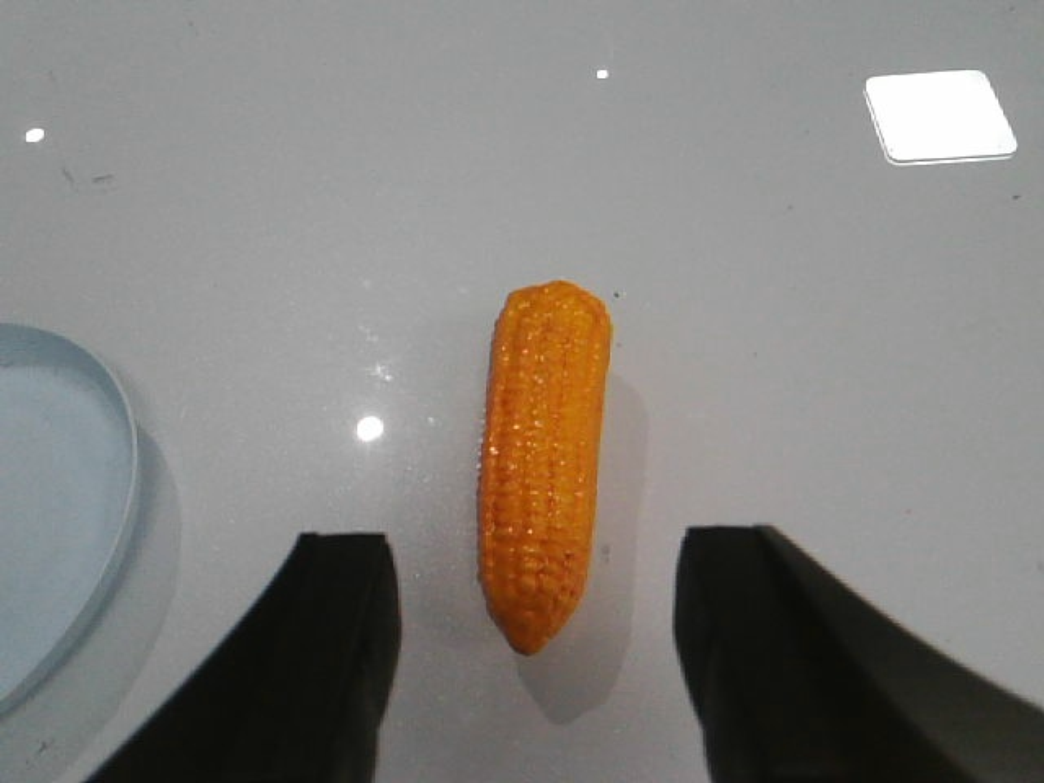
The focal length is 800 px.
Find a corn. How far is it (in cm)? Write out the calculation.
Position in the image: (548, 359)
Endpoints: (522, 653), (557, 281)
Apparent size = sqrt((557 - 522)^2 + (653 - 281)^2) = 374 px
Physical size: about 13.5 cm
Distance from the camera = focal length * physical size / apparent size = 800 * 13.5 / 374 = 28.9 cm
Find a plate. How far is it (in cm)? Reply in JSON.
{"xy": [67, 423], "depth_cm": 34.3}
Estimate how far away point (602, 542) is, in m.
0.293
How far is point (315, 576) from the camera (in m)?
0.100
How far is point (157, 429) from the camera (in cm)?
33.8
